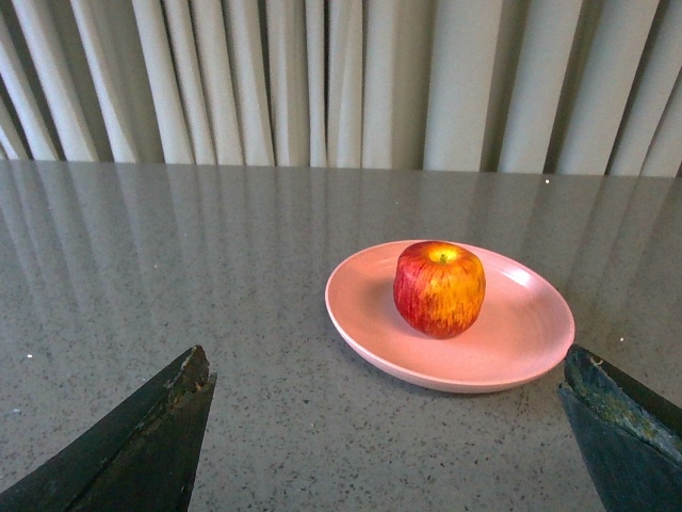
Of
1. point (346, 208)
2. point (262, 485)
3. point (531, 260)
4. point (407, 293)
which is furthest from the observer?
point (346, 208)

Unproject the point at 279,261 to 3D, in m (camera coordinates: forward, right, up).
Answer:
(0.444, -0.063, 0.000)

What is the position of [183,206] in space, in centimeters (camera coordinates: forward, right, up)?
(57.1, -21.1, 7.5)

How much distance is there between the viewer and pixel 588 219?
565 mm

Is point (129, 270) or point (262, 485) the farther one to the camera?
point (129, 270)

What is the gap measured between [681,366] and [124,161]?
80.1cm

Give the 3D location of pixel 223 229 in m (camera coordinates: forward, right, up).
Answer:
(0.510, -0.141, 0.039)

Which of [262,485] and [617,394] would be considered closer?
[617,394]

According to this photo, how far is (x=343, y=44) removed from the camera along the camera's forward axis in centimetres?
61.9

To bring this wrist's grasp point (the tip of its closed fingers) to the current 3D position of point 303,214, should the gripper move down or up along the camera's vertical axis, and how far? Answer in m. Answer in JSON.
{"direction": "up", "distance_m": 0.083}

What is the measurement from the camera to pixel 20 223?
514 mm

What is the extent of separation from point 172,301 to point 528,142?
1.972 feet

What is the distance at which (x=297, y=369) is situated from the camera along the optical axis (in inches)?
12.03

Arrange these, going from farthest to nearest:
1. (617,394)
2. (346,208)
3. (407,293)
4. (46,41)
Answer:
(46,41), (346,208), (407,293), (617,394)

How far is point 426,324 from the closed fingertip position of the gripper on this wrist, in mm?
218

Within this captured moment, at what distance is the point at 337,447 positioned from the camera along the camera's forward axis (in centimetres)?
24.9

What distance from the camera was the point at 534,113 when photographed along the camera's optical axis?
665 mm

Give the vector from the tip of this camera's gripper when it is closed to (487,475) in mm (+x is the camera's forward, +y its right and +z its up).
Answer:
(134, 73, -98)

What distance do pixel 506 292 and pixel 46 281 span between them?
430mm

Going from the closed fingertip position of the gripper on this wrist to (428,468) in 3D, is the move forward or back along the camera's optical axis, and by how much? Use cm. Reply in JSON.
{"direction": "forward", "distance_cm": 13.7}

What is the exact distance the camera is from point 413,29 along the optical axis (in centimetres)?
62.5

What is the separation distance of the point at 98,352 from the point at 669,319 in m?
0.47

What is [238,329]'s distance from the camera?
345 mm

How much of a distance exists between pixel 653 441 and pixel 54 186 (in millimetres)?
746

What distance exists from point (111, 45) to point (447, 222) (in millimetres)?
577

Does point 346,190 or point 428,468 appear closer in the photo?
point 428,468

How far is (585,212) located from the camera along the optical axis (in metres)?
0.58
